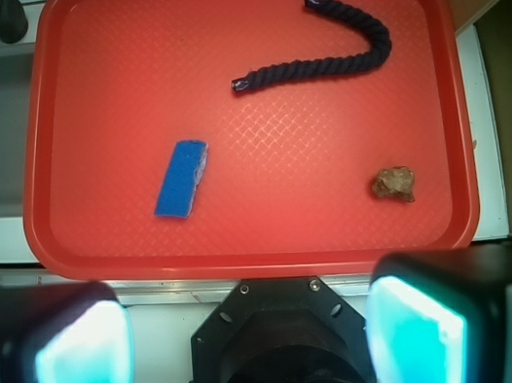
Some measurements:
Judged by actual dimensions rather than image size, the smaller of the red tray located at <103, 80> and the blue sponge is the blue sponge.
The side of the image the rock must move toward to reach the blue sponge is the left.
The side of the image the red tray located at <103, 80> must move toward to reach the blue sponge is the right.
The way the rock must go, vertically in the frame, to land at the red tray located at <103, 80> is up.
